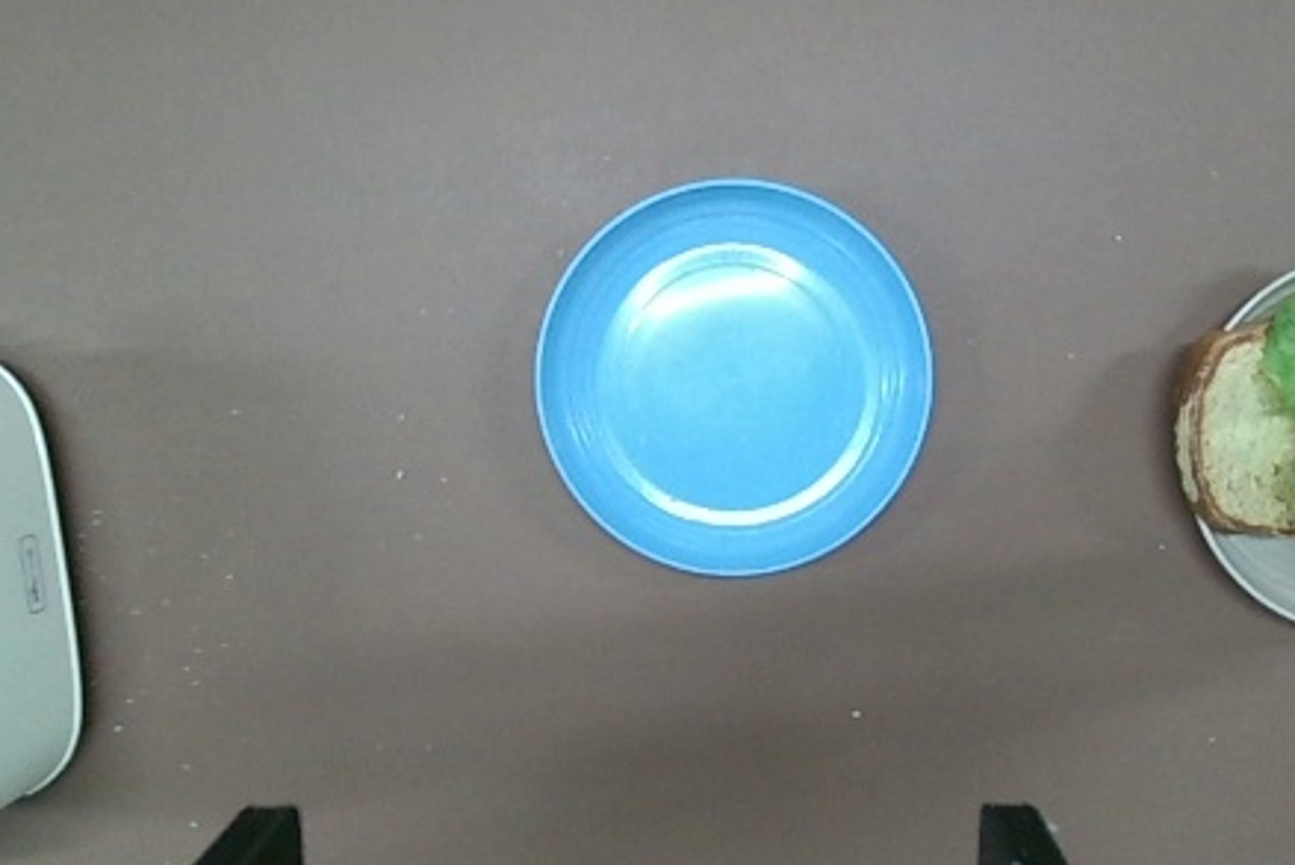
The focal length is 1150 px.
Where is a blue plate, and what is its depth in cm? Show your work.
Pixel: (730, 346)
Opposite edges: (734, 181), (734, 574)
Size in the image = 574 − 181 = 393 px
True size ≈ 19.9 cm
Distance = focal length × true size / size in the image = 1150 × 19.9 / 393 = 58.2 cm
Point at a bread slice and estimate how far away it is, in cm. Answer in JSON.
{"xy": [1234, 435], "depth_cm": 56.2}
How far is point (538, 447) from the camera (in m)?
0.597
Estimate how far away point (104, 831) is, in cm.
59.8
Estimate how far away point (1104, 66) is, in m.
0.598
